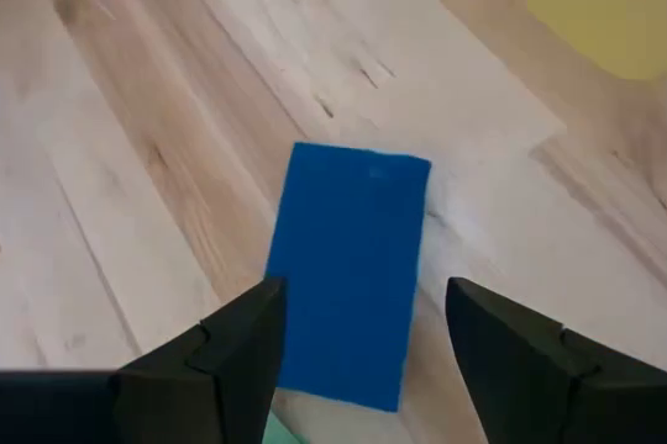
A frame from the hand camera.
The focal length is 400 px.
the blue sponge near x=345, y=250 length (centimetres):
10.0
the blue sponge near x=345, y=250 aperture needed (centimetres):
6.0
